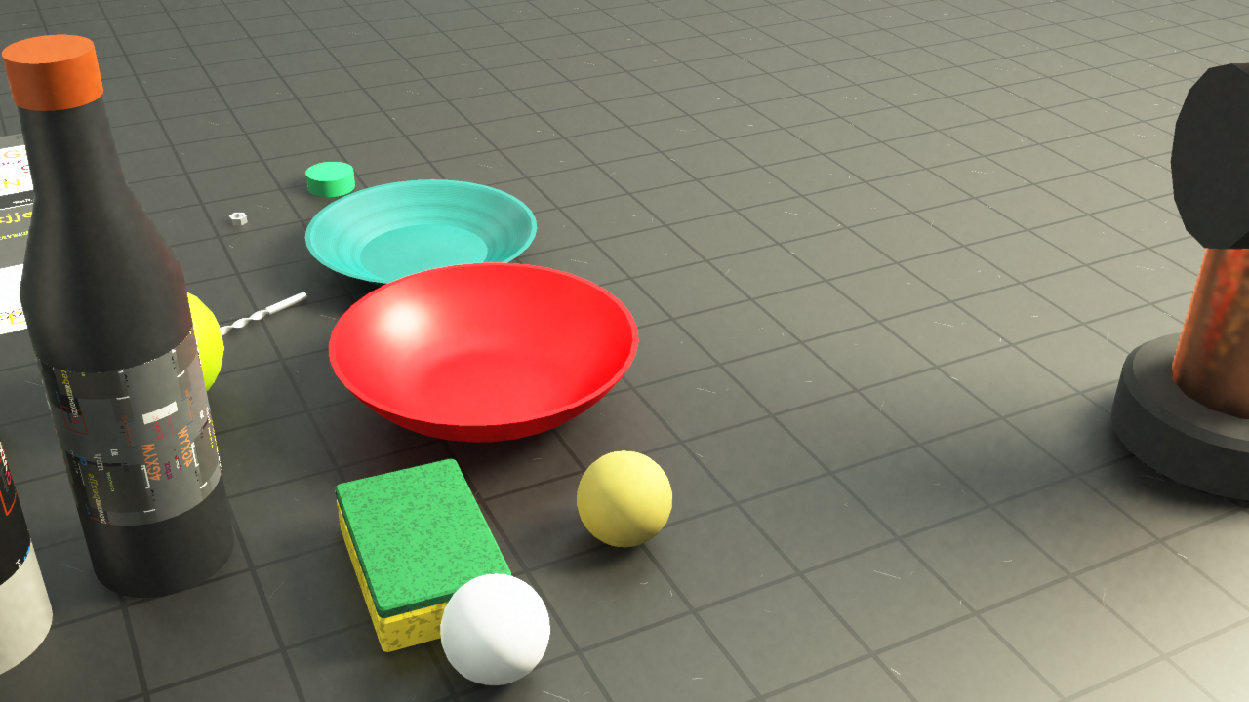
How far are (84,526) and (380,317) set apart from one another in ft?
0.669

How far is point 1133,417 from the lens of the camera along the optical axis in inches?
24.95

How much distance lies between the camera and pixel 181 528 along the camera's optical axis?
0.535 m

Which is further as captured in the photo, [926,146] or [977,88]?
[977,88]

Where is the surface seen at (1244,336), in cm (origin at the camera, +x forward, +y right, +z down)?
(59.2, 28.7, -0.7)

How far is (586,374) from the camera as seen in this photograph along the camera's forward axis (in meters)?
0.679

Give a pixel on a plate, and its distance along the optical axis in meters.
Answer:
(419, 229), 0.830 meters

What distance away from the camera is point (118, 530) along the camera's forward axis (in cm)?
52.6

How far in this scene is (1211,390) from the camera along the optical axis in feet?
2.012

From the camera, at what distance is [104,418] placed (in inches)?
19.52

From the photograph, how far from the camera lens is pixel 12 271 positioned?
0.783m

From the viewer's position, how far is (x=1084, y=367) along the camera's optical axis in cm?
71.1

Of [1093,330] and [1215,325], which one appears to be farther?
[1093,330]

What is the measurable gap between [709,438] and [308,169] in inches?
15.42

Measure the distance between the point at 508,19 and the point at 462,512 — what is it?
753mm

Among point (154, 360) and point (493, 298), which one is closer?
point (154, 360)

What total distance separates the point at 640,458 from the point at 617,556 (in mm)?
46

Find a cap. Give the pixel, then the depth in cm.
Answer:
(330, 179), 87.2 cm

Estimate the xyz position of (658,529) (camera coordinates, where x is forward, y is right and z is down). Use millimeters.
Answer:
(565, 15, 79)
